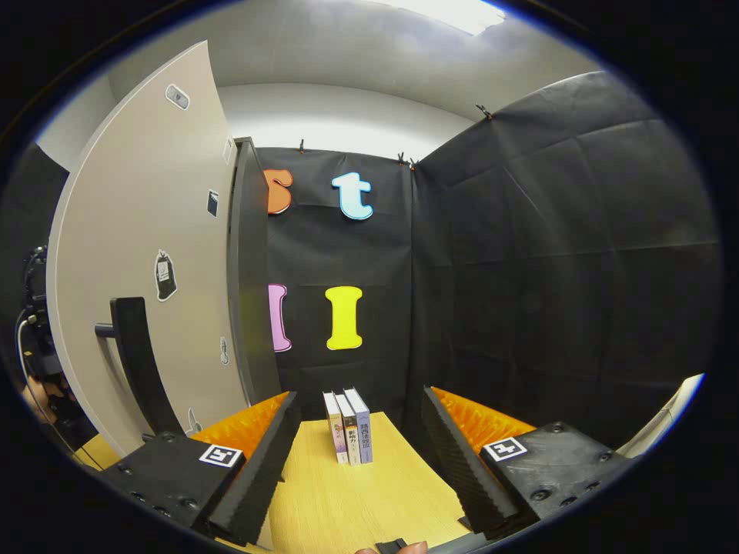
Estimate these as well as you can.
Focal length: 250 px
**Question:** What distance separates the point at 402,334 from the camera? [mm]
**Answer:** I'd estimate 1090 mm.

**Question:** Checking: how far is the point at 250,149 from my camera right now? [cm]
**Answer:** About 40.1 cm.

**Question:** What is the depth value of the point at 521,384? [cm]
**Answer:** It's about 53.8 cm away.

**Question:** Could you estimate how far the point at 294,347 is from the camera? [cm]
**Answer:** Approximately 92.7 cm.

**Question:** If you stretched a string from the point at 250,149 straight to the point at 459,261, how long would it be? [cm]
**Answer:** Just about 75.3 cm.

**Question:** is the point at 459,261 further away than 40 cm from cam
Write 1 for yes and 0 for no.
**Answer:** 1

